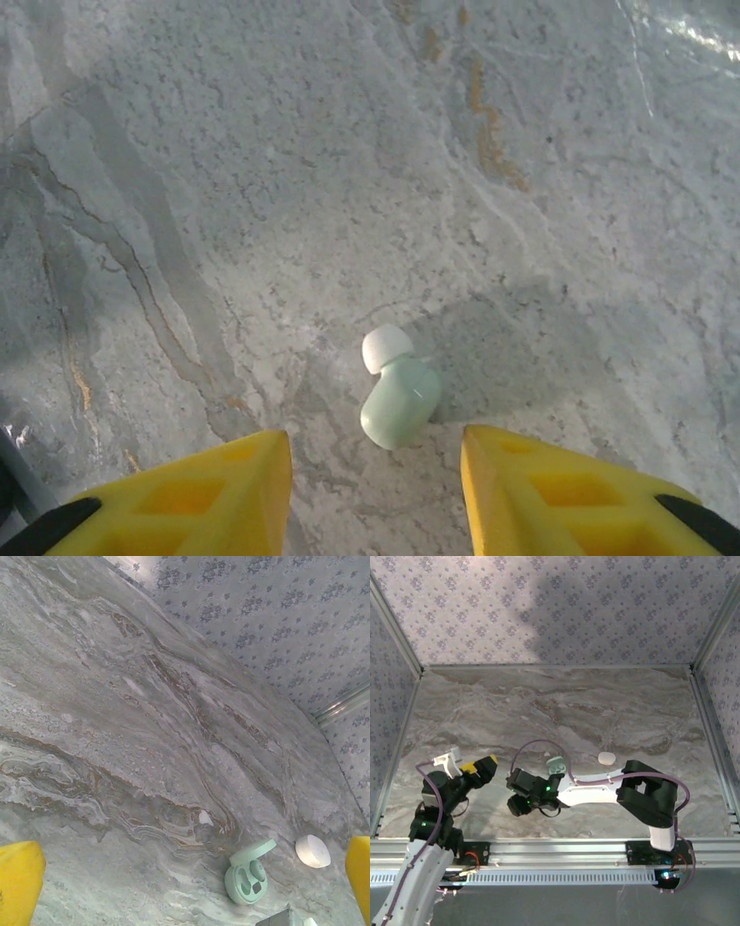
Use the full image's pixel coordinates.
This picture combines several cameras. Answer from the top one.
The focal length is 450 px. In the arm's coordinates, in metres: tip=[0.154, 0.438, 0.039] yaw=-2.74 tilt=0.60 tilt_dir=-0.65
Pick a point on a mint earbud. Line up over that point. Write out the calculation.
Mint earbud: at (399, 394)
Where the gripper would land: (391, 436)
Offset right in the image ≈ 0.003 m
Offset up in the image ≈ 0.010 m
Image right, in the arm's axes = (cos(yaw), sin(yaw)) = (cos(-2.74), sin(-2.74)) = (-0.920, -0.391)
Image up, in the arm's axes = (-sin(yaw), cos(yaw)) = (0.391, -0.920)
Move = offset right × image right + offset up × image up = 0.003 × (-0.920, -0.391) + 0.010 × (0.391, -0.920) = (0.001, -0.010) m
New position = tip + move = (0.154, 0.438) + (0.001, -0.010) = (0.155, 0.428) m
Distance to move = √(0.001² + (-0.010)²) = 0.010 m
Already lined up (within 0.02 m)? 0.010 < 0.02, so yes
